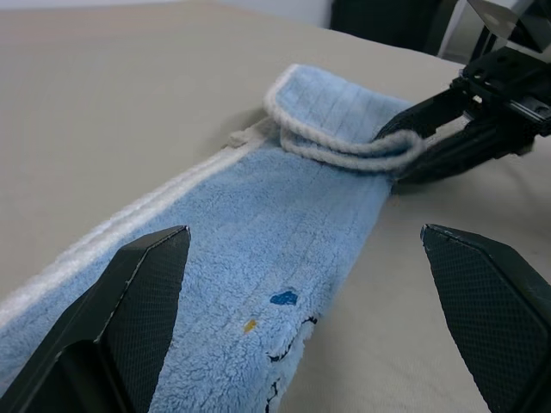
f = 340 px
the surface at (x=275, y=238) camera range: 6.5 in
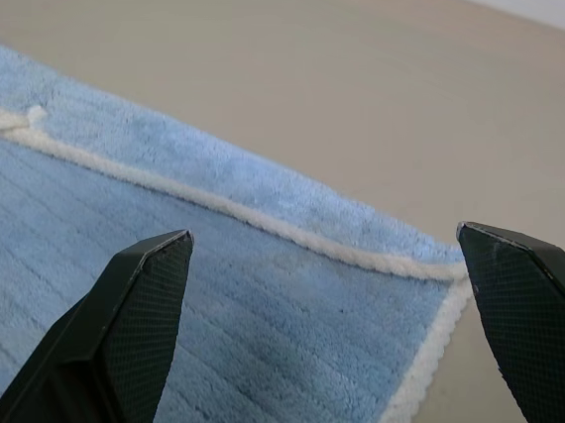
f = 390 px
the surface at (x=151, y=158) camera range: 7.6 in
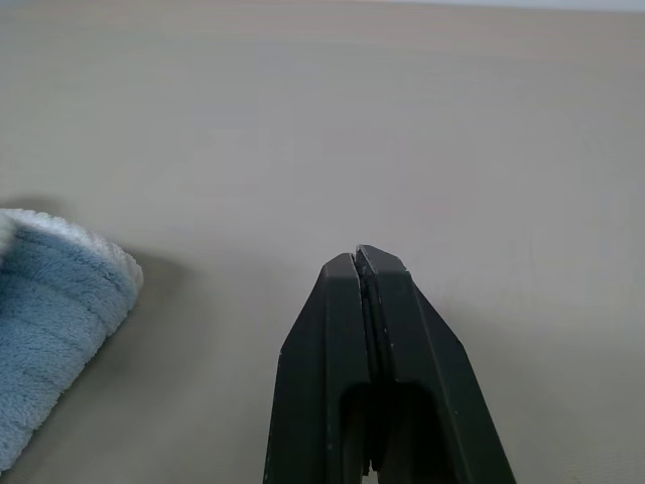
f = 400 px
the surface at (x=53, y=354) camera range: 4.7 in
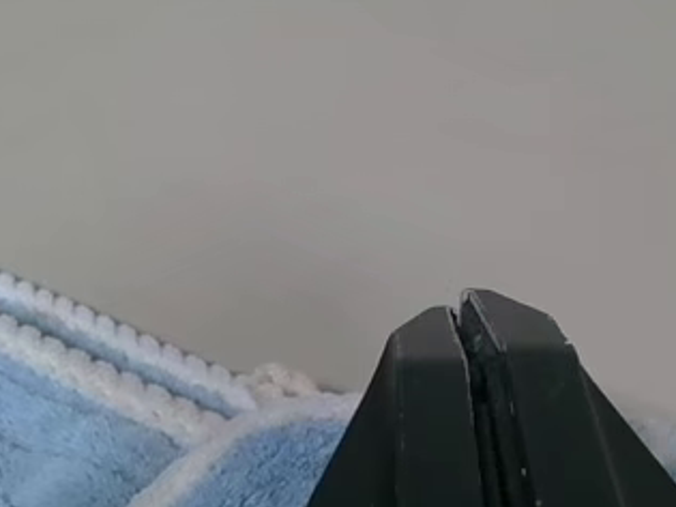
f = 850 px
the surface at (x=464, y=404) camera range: 2.8 in
